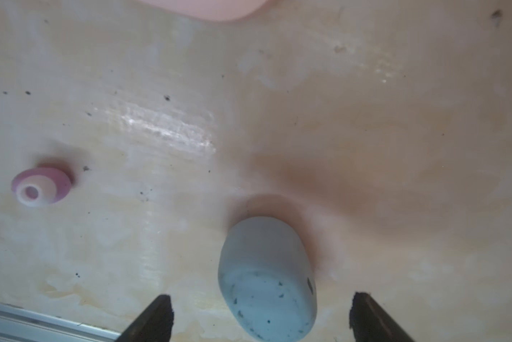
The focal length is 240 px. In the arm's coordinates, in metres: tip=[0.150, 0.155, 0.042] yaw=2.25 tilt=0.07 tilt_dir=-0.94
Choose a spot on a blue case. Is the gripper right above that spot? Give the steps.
Blue case: pixel (268, 281)
Spot straight below the gripper: (262, 294)
Error right in the picture ~ 0.003 m
Error up in the picture ~ 0.007 m
Picture right, in the arm's axes = (cos(yaw), sin(yaw)) = (cos(2.25), sin(2.25)) = (-0.628, 0.778)
Picture up, in the arm's axes = (-sin(yaw), cos(yaw)) = (-0.778, -0.628)
Move = error right * picture right + error up * picture up = 0.003 * (-0.628, 0.778) + 0.007 * (-0.778, -0.628) = (-0.007, -0.002) m
New position = tip + move = (0.150, 0.155) + (-0.007, -0.002) = (0.143, 0.153) m
Length of the move = sqrt((-0.007)**2 + (-0.002)**2) = 0.007 m
Lined up (within 0.02 m)? 0.007 < 0.02, so yes
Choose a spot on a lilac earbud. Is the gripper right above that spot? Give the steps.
Lilac earbud: pixel (41, 186)
Spot straight below the gripper: (262, 294)
Error right in the picture ~ -0.092 m
Error up in the picture ~ 0.038 m
Picture right, in the arm's axes = (cos(yaw), sin(yaw)) = (cos(2.25), sin(2.25)) = (-0.628, 0.778)
Picture up, in the arm's axes = (-sin(yaw), cos(yaw)) = (-0.778, -0.628)
Move = error right * picture right + error up * picture up = -0.092 * (-0.628, 0.778) + 0.038 * (-0.778, -0.628) = (0.028, -0.095) m
New position = tip + move = (0.150, 0.155) + (0.028, -0.095) = (0.178, 0.060) m
Length of the move = sqrt(0.028**2 + (-0.095)**2) = 0.099 m
Lined up (within 0.02 m)? 0.099 >= 0.02, so no
